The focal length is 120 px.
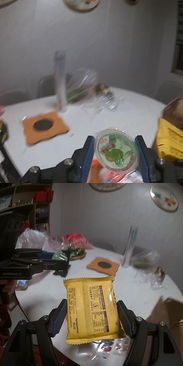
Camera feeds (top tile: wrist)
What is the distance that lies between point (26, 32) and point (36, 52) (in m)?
0.224

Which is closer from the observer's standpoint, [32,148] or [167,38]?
[32,148]

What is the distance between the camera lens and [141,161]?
0.080m

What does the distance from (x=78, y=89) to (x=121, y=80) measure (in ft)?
3.654

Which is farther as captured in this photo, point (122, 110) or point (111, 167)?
point (122, 110)

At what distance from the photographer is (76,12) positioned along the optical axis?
1.031m

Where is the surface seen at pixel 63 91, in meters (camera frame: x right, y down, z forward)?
(-0.137, 0.001, 0.576)

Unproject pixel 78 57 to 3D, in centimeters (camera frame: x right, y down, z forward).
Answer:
(-14.7, -35.9, 122.2)

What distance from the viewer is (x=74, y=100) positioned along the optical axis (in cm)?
68.7

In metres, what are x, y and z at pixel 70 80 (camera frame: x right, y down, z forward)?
(-0.127, -0.067, 0.714)

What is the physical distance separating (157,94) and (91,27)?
104.2 centimetres

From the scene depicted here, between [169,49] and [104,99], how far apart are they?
5.875 ft

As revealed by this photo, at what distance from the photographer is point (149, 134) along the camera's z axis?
421 mm

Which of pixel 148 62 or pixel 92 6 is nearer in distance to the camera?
pixel 92 6

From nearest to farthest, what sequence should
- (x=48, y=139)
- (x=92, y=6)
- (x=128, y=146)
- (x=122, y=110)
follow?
(x=128, y=146)
(x=48, y=139)
(x=122, y=110)
(x=92, y=6)

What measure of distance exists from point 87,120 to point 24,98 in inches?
24.13

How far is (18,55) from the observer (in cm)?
92.0

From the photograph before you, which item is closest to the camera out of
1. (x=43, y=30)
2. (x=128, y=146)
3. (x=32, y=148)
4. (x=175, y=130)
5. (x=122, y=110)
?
(x=128, y=146)

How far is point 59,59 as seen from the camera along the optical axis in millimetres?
515

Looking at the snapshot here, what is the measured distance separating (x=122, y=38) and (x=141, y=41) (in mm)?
373

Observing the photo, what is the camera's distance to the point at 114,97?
70.0 cm

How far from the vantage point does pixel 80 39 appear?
3.832 ft

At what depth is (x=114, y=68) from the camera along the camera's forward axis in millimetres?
1493
